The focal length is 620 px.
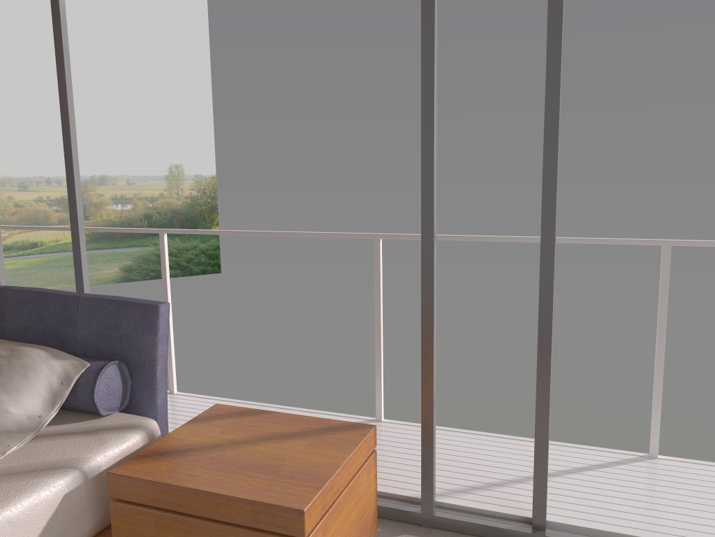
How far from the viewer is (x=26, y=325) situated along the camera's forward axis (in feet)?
8.07

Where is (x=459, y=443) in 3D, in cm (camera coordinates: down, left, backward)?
(86, -50, -304)

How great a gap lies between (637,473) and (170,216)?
2108cm

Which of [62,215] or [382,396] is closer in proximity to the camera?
[382,396]

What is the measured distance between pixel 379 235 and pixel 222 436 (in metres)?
1.46

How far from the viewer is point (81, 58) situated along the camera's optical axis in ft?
65.7

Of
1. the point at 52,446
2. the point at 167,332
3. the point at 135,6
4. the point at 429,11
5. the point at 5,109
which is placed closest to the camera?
the point at 52,446

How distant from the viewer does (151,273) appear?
22.0 meters

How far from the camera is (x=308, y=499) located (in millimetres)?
1609

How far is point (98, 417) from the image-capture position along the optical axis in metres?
2.17

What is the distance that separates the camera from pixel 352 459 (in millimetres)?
1871

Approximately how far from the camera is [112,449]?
6.38 feet

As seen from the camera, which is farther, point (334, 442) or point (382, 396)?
point (382, 396)

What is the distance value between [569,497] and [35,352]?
6.98 feet

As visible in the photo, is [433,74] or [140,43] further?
[140,43]

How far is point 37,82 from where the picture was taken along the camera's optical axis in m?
19.5

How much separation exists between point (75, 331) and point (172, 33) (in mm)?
21359

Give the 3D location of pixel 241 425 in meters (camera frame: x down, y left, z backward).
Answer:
(0.53, 0.39, -2.09)

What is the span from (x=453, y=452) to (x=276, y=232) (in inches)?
57.3

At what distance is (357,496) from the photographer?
1.92 metres

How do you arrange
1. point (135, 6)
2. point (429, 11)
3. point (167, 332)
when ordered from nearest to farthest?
point (429, 11), point (167, 332), point (135, 6)

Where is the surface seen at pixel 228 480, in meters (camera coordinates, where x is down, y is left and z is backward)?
(0.59, 0.36, -1.72)

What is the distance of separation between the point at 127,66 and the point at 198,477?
71.0 feet
